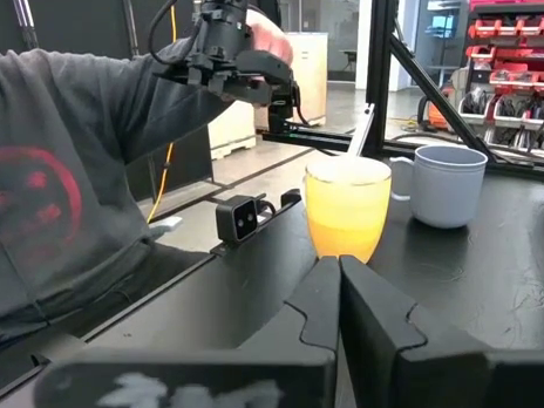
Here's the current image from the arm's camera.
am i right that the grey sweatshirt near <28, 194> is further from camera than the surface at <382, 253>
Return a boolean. true
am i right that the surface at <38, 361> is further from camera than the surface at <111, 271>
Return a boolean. false
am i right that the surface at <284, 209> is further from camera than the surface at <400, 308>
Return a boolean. true
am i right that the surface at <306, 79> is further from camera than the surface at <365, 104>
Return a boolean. true
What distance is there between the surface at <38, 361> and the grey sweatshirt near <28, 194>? 32.3 centimeters
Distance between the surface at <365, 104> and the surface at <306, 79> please 304.3 centimeters
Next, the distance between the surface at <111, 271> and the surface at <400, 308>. 69.7 centimeters
